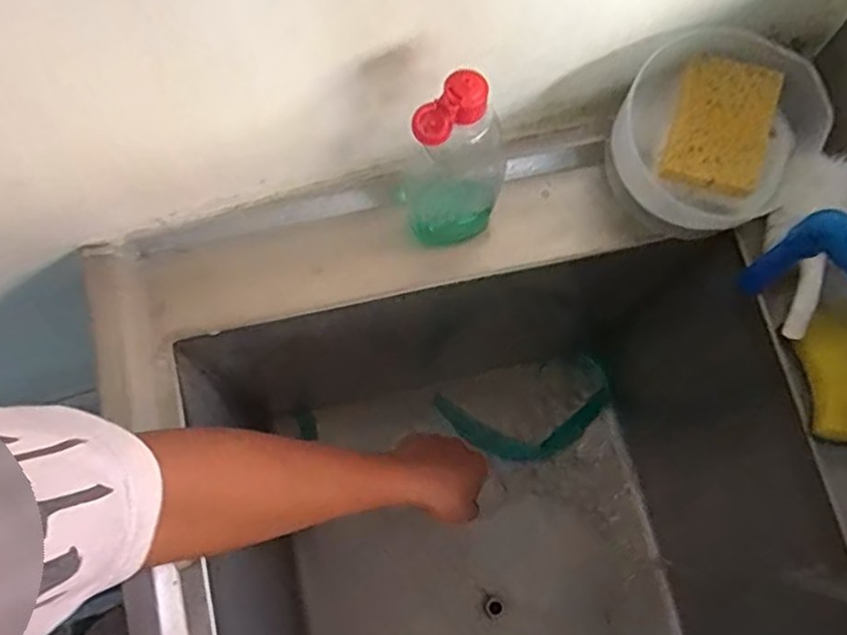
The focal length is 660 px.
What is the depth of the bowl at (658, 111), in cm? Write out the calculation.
Edges: (609, 132), (830, 132)
Physical size ≈ 17.2 cm
Size in the image = 830 - 609 = 221 px
Depth = focal length * physical size / size in the image = 660 * 17.2 / 221 = 51.4 cm
